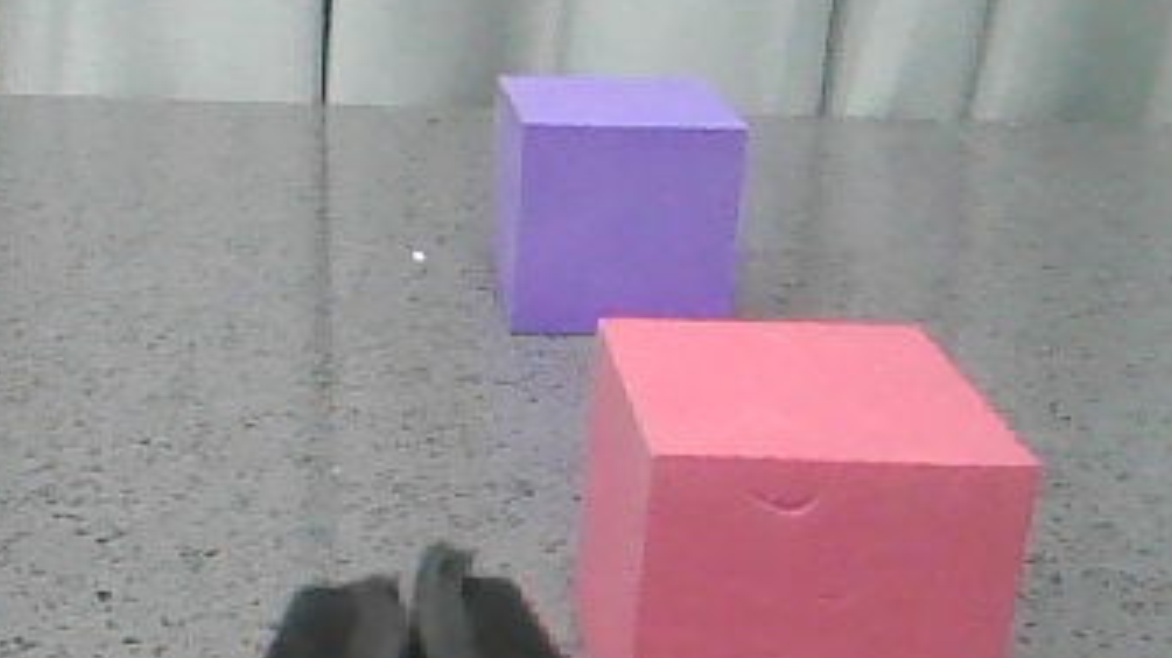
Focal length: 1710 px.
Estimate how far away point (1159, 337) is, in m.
0.49
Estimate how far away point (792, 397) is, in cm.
27.8
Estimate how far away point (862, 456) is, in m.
0.26
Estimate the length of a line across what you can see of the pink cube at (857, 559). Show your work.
Actual size: about 7.6 cm
Edges: (582, 548), (1019, 567)
Size in pixels = sqrt((1019 - 582)^2 + (567 - 548)^2) = 437 px
